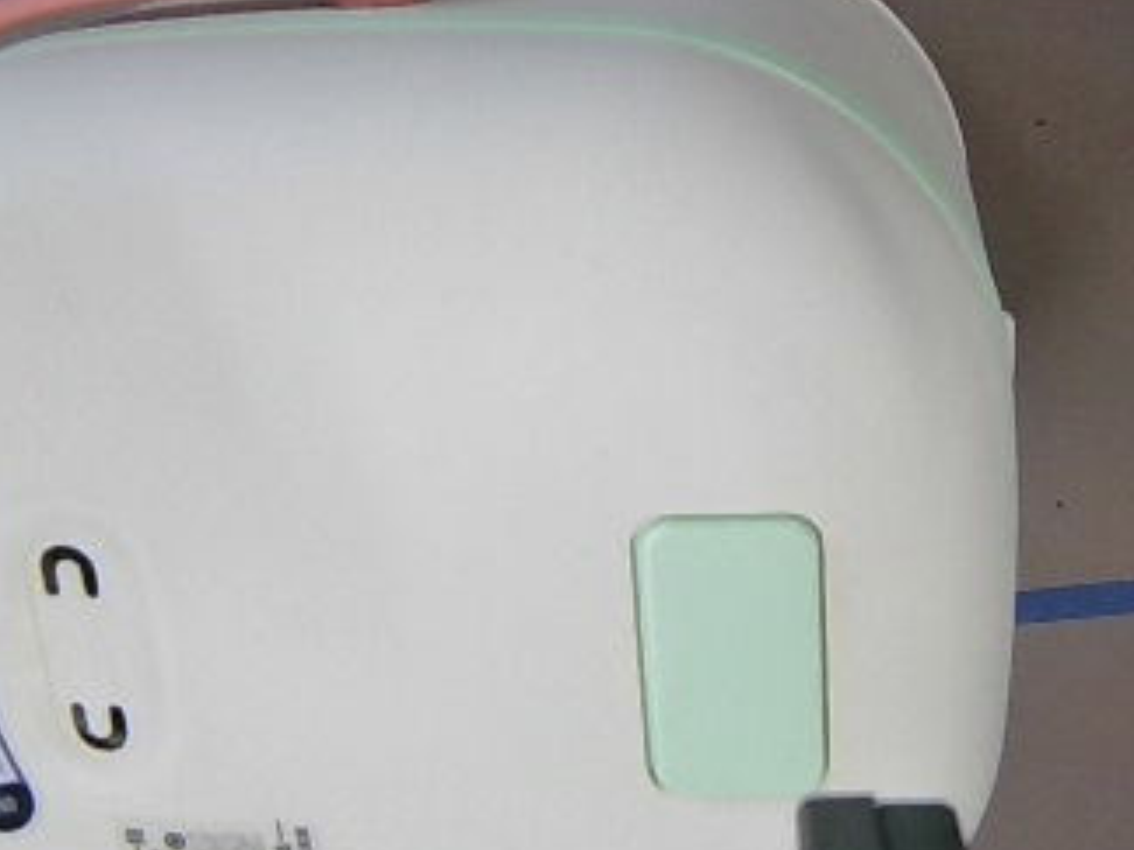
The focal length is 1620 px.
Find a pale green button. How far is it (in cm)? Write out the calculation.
Location: (729, 592)
Opposite edges: (641, 660), (823, 654)
Span in pixels = sqrt((823 - 641)^2 + (660 - 654)^2) = 182 px
Actual span: about 2.5 cm
Distance = focal length * actual span / span in pixels = 1620 * 2.5 / 182 = 22.3 cm
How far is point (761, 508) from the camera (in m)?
0.216
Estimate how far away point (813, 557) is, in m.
0.219
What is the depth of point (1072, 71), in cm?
37.5
